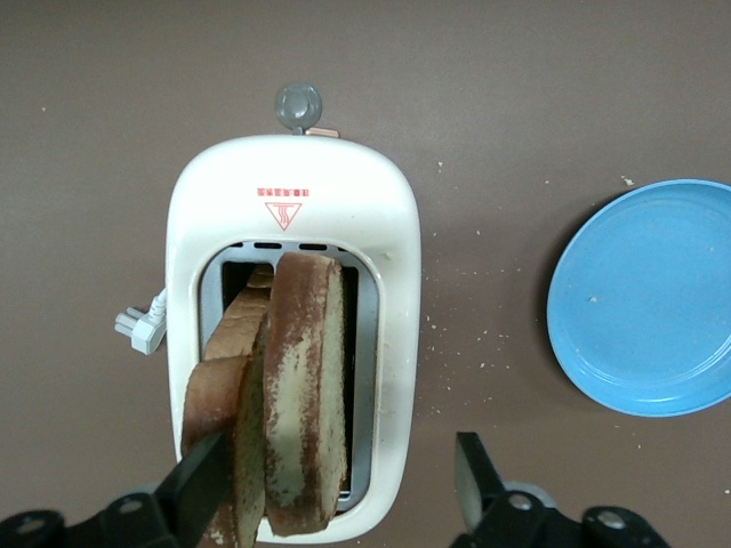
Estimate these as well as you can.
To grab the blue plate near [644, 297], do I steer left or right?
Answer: For the blue plate near [644, 297], it's right.
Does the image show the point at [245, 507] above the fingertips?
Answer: No.
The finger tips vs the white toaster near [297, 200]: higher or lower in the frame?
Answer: In the frame, the finger tips appear lower than the white toaster near [297, 200].
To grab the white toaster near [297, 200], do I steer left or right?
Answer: For the white toaster near [297, 200], it's left.
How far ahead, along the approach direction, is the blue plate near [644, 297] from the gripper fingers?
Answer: Around 0.212 meters forward.
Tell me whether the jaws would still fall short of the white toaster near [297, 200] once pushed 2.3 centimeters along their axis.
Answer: yes
